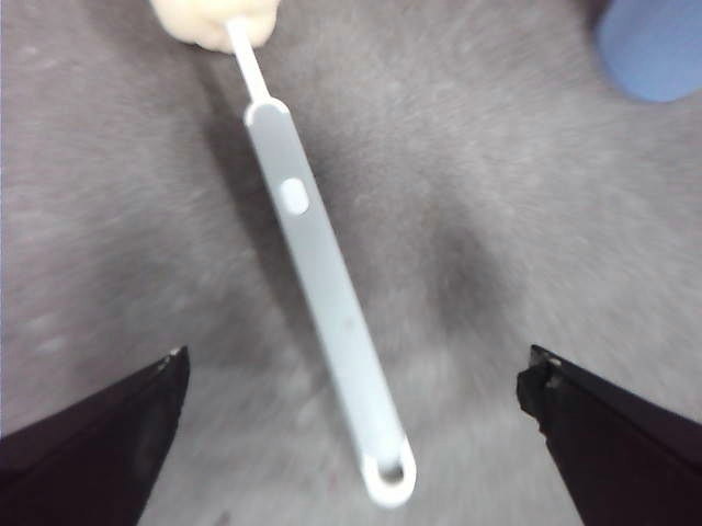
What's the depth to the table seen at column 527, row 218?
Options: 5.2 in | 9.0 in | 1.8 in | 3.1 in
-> 9.0 in
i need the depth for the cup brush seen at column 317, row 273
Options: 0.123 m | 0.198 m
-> 0.198 m
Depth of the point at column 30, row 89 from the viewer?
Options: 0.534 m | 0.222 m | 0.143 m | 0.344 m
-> 0.222 m
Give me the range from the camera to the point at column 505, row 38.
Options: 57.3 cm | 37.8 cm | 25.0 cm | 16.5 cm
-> 25.0 cm
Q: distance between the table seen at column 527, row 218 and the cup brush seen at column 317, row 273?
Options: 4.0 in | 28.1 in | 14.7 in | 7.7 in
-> 4.0 in
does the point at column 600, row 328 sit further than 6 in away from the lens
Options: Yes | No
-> Yes
